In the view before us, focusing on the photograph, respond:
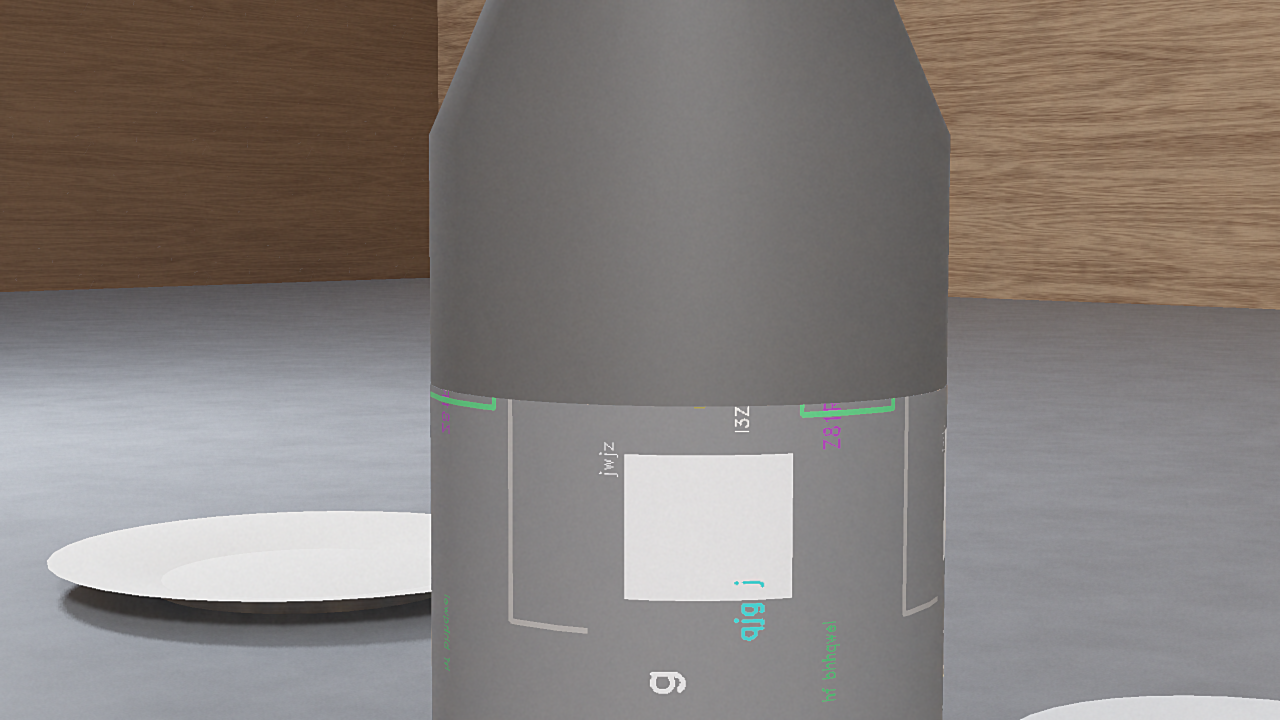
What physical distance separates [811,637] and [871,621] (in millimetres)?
10

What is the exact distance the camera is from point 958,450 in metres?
1.40

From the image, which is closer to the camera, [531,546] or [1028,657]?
[531,546]

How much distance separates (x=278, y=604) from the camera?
0.82 metres

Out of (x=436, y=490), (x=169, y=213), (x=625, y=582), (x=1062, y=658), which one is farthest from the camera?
(x=169, y=213)

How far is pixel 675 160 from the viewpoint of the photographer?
0.804 feet

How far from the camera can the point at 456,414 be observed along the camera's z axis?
0.27 metres

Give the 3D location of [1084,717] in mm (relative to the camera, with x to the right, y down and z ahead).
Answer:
(142, 115, 616)

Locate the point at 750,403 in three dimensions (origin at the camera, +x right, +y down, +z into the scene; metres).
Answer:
(0.014, 0.006, 0.248)

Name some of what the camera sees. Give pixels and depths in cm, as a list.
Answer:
- plate (263, 561): 93.4 cm

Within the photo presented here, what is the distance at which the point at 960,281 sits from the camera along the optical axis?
383.3 cm

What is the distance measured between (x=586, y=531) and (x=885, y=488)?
4.1 centimetres

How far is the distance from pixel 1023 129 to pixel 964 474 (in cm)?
255.3

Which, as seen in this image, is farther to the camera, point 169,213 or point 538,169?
point 169,213

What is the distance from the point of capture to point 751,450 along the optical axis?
0.815ft

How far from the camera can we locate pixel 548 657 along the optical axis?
0.837 ft

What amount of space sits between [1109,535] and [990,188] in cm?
280.5

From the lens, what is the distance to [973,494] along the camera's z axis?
1185mm
